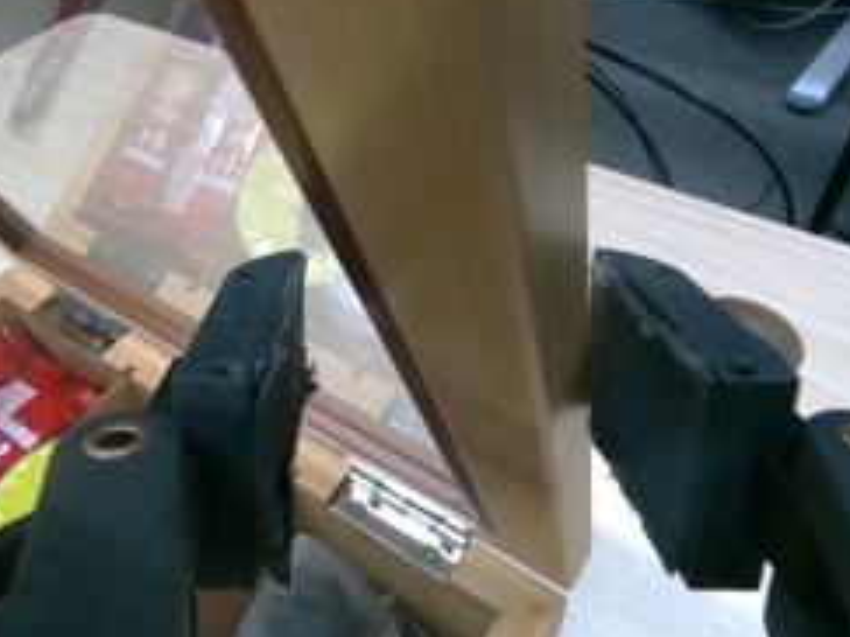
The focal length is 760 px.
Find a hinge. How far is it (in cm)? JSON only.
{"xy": [411, 523], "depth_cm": 20.4}
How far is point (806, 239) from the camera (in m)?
0.375
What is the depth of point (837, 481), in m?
0.060
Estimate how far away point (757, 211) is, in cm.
132.7
